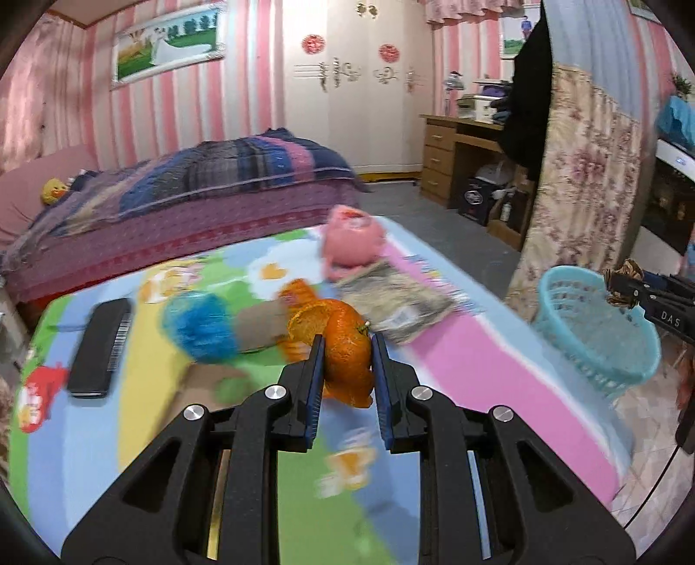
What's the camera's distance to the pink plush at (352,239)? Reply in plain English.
In camera coordinates, the pink plush at (352,239) has a depth of 13 inches.
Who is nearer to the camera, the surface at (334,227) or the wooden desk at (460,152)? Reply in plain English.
Of the surface at (334,227) and the wooden desk at (460,152), nearest the camera position is the surface at (334,227).
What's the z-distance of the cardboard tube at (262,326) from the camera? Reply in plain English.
Seen from the camera, the cardboard tube at (262,326) lies at a depth of 9 inches.
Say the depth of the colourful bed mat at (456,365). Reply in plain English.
The camera depth at the colourful bed mat at (456,365) is 9 inches.
